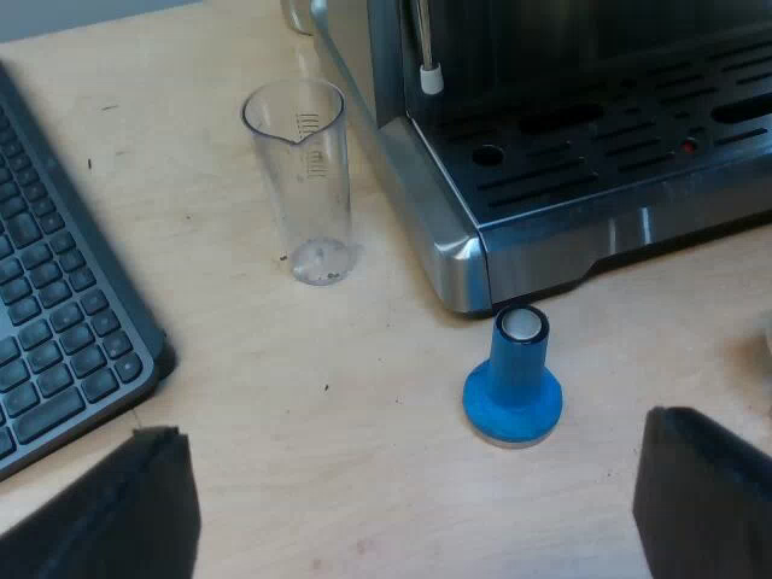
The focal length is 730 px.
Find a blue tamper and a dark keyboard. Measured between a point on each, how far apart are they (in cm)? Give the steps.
Blue tamper: at (516, 385), depth ≈ 34.6 cm
Dark keyboard: at (54, 314), depth ≈ 41.9 cm
Difference in the image plane ≈ 25.3 cm
Depth difference = 41.9 - 34.6 = 7.3 cm
Total distance = √(difference in the image plane² + depth difference²) = √(25.3² + 7.3²) = 26.3 cm
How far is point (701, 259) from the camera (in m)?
0.444
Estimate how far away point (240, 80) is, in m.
0.595
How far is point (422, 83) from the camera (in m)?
0.429
